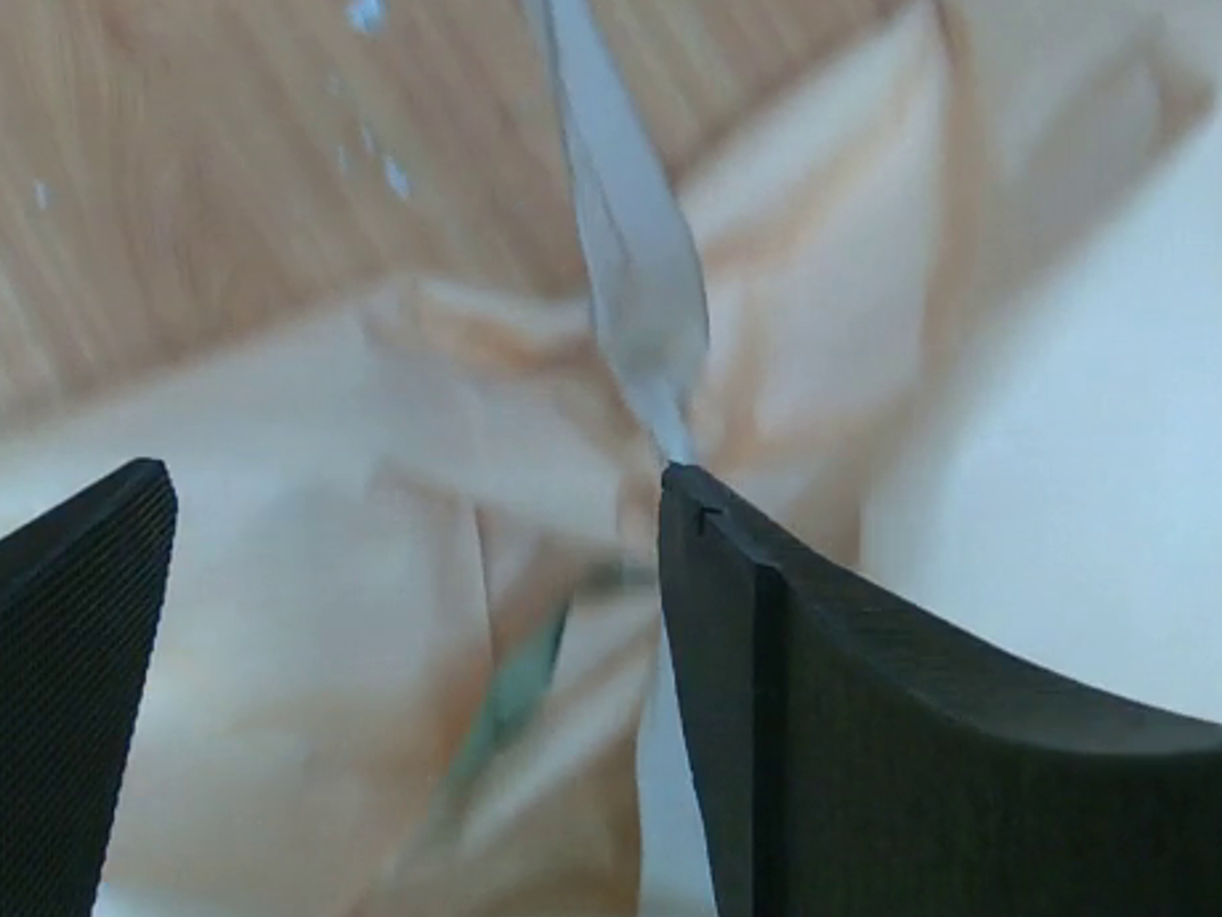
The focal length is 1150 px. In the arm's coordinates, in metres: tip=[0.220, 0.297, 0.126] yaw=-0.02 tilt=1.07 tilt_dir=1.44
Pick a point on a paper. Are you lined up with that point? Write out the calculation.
Paper: at (1146, 237)
Where the gripper would land if it went straight down: (361, 515)
Gap right in the picture ~ 0.114 m
Gap up in the picture ~ 0.041 m
Picture right, in the arm's axes = (cos(yaw), sin(yaw)) = (cos(-0.02), sin(-0.02)) = (1.000, -0.020)
Picture up, in the arm's axes = (-sin(yaw), cos(yaw)) = (0.020, 1.000)
Move = gap right * picture right + gap up * picture up = 0.114 * (1.000, -0.020) + 0.041 * (0.020, 1.000) = (0.115, 0.039) m
Goal = tip + move = (0.220, 0.297) + (0.115, 0.039) = (0.335, 0.336) m
Distance to move = sqrt(0.115**2 + 0.039**2) = 0.121 m
Lined up (within 0.02 m)? 0.121 >= 0.02, so no
